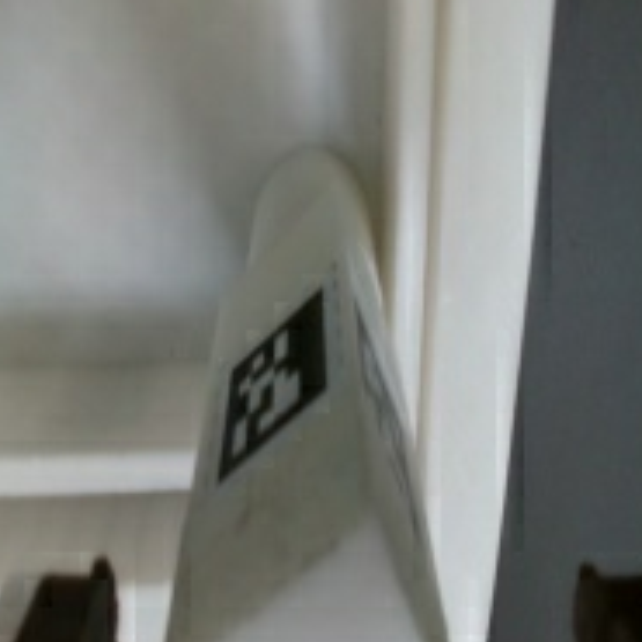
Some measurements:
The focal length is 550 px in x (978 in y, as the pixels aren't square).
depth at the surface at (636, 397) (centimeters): 17
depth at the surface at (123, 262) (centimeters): 15
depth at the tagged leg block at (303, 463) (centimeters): 7
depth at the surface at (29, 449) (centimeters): 14
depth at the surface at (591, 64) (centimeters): 14
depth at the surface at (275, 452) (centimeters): 8
